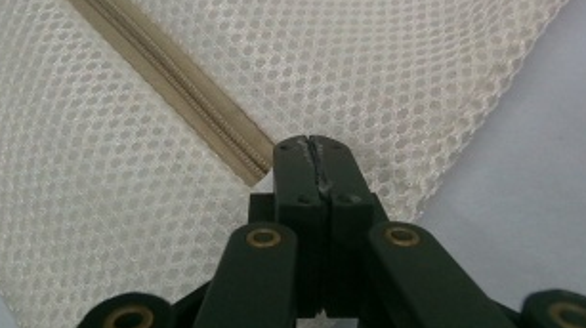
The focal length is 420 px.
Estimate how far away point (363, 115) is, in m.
0.10
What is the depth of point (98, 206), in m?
0.10
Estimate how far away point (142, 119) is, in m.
0.11
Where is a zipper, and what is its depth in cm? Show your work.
Location: (147, 54)
Endpoints: (128, 60), (160, 29)
Apparent size = sqrt((160 - 128)^2 + (60 - 29)^2) = 45 px
Actual size: about 1.4 cm
Depth = focal length * actual size / apparent size = 420 * 1.4 / 45 = 13.1 cm
